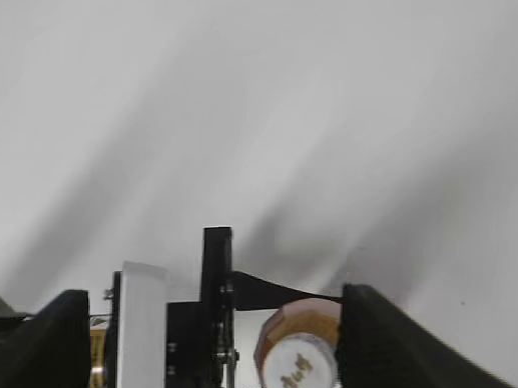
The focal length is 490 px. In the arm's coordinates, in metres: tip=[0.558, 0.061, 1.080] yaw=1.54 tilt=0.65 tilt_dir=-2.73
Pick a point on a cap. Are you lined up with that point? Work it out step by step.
Cap: pixel (300, 371)
Spot straight below the gripper: (293, 310)
Error right in the picture ≈ 0.009 m
Error up in the picture ≈ -0.023 m
Picture right, in the arm's axes = (cos(yaw), sin(yaw)) = (cos(1.54), sin(1.54)) = (0.031, 1.000)
Picture up, in the arm's axes = (-sin(yaw), cos(yaw)) = (-1.000, 0.031)
Move = error right × picture right + error up × picture up = 0.009 × (0.031, 1.000) + (-0.023) × (-1.000, 0.031) = (0.023, 0.008) m
New position = tip + move = (0.558, 0.061) + (0.023, 0.008) = (0.581, 0.069) m
Length of the move = √(0.023² + 0.008²) = 0.024 m
Lined up (within 0.02 m)? 0.024 ≥ 0.02, so no
